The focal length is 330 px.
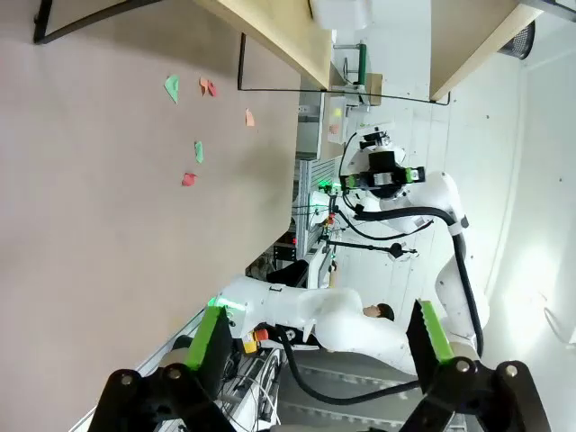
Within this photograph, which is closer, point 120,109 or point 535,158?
point 120,109

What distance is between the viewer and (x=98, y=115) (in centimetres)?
27.2

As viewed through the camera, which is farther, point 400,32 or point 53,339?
point 400,32

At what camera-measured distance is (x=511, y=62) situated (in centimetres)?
257.8

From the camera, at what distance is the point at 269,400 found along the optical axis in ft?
3.65

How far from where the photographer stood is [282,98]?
781 mm

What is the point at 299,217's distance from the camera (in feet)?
6.56

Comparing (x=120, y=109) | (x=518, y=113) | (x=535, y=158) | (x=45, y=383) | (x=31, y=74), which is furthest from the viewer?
(x=518, y=113)

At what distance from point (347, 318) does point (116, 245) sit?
589 mm

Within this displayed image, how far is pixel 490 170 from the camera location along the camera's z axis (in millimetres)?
3030

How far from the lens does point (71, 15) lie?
7.98 inches

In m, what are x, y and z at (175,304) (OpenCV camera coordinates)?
(-0.170, 0.124, 0.451)

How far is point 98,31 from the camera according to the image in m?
0.24

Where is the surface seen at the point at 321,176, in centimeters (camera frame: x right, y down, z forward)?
(22.3, -30.7, 227.4)

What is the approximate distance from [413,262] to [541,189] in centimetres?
169.2

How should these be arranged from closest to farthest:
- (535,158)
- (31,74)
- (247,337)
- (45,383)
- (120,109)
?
(31,74) < (45,383) < (120,109) < (247,337) < (535,158)

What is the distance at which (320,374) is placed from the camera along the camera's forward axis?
3.67 metres

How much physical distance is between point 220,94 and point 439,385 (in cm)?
50.8

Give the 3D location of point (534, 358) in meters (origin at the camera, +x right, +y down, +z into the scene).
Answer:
(1.996, 1.129, 1.962)

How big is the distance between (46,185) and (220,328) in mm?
222

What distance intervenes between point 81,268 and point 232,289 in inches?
24.82

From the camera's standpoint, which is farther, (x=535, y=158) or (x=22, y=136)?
(x=535, y=158)

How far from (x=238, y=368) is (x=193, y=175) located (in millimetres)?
843
